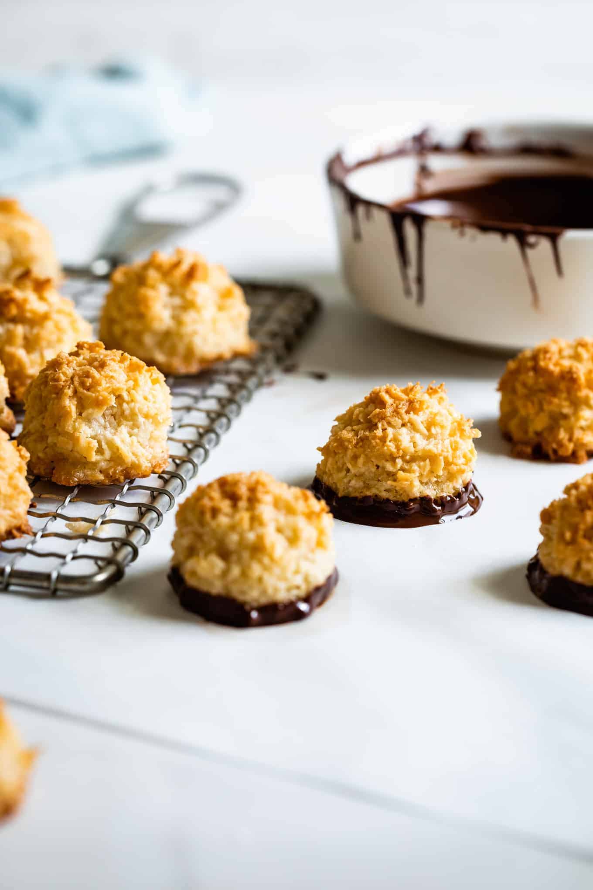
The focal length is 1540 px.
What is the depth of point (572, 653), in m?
0.37
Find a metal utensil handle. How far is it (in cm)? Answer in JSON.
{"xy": [156, 231], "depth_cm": 61.6}
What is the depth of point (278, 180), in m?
0.74
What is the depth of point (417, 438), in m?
0.41
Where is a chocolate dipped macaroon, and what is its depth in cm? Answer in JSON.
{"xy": [399, 460], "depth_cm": 40.7}
